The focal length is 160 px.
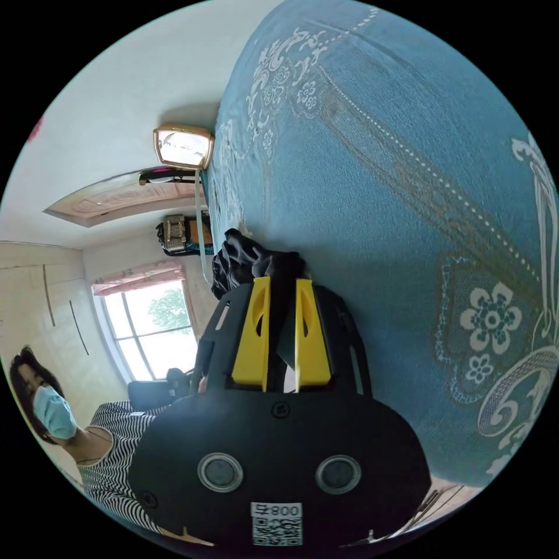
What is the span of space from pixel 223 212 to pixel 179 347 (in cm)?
443.8

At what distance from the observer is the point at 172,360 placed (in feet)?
12.00

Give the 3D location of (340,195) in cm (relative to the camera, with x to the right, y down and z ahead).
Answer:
(6.0, -9.2, 15.0)

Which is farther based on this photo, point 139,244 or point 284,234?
point 139,244

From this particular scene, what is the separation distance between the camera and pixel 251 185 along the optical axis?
1.202 feet

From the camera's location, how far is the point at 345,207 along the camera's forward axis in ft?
0.49

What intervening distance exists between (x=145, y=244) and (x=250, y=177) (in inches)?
153.55

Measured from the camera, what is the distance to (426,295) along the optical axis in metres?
0.09

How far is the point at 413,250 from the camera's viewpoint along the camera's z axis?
0.10 meters

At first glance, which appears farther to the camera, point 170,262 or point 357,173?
point 170,262

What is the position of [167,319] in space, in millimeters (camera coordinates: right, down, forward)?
(-2953, 907, 3538)

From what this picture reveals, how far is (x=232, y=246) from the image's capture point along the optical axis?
492mm

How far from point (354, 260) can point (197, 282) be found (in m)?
4.06

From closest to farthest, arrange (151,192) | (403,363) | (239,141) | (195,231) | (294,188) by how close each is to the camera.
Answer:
(403,363)
(294,188)
(239,141)
(151,192)
(195,231)

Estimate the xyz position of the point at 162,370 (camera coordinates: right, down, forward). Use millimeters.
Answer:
(-3419, 2449, 3542)

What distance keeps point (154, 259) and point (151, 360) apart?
109.66 inches

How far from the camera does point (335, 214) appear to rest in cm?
16.2

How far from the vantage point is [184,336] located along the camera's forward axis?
3791 mm

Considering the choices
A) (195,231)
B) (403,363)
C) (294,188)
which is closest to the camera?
(403,363)

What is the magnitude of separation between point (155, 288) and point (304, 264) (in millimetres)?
4336

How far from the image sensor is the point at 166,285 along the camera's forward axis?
3375 mm

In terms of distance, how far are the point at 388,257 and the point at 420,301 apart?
0.147 ft

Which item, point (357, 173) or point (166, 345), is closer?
point (357, 173)
